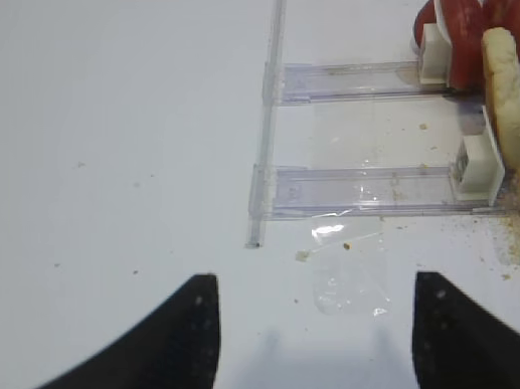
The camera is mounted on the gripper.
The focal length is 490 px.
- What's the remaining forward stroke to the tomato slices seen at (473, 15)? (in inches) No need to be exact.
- 10 inches along the approach axis.
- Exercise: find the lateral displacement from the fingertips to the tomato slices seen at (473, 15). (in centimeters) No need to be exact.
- Roughly 11 centimeters to the right.
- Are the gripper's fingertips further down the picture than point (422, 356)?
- No.
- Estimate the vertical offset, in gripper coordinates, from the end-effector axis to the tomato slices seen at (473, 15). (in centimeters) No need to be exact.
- You'd move 6 centimeters up.
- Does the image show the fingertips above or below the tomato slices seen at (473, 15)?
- The fingertips appear below the tomato slices seen at (473, 15) in the image.
